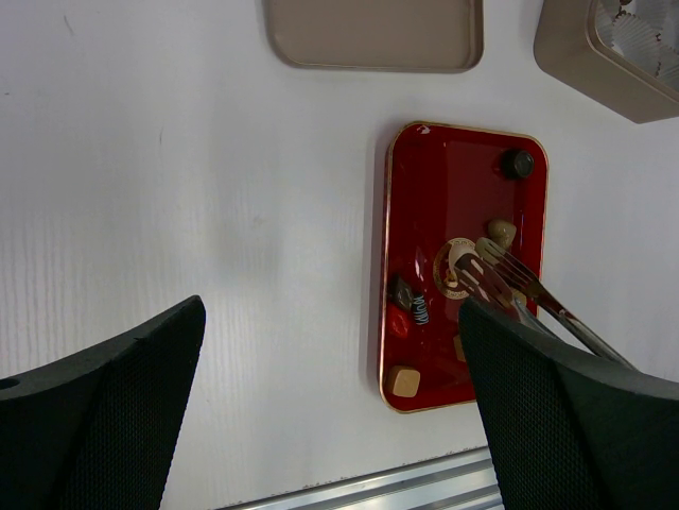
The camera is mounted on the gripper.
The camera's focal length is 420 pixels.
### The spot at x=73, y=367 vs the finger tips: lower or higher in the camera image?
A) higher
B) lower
B

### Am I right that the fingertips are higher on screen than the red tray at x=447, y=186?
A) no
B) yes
A

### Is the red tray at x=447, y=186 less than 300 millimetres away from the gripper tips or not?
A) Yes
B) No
A

